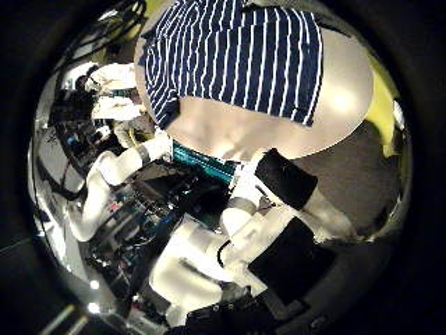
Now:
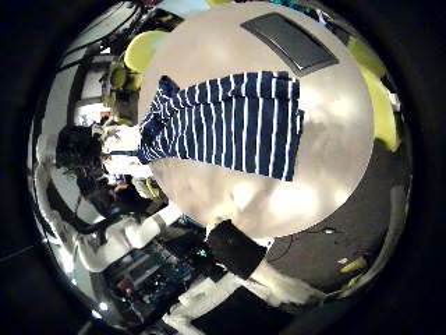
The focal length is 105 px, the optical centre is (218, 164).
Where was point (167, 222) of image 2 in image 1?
[151, 157]
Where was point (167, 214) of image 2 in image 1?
[152, 146]
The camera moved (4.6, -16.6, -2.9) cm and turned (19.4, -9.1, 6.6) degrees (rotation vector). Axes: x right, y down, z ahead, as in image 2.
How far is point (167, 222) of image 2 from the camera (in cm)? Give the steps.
Match in image 1: (151, 157)
Lens distortion: too large to triangulate
Depth ≈ 47.1 cm
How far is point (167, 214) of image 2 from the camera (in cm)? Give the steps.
Match in image 1: (152, 146)
Lens distortion: too large to triangulate
Depth ≈ 49.1 cm
